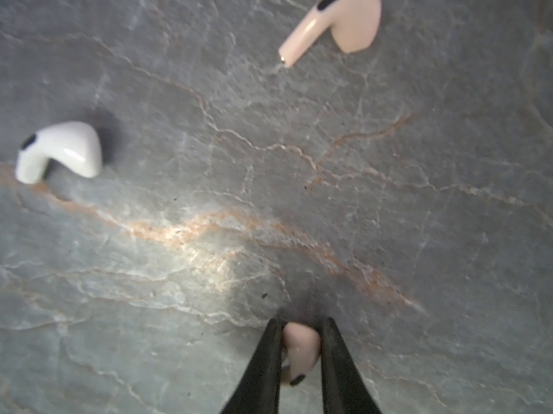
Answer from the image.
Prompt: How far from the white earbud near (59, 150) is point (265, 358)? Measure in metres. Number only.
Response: 0.087

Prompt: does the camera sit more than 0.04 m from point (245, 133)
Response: Yes.

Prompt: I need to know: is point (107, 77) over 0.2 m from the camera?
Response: No.

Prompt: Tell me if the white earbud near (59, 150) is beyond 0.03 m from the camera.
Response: Yes.

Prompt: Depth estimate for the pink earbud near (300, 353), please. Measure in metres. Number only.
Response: 0.091

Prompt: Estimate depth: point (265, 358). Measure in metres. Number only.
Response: 0.075

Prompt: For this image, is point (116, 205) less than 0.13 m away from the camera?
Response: Yes.

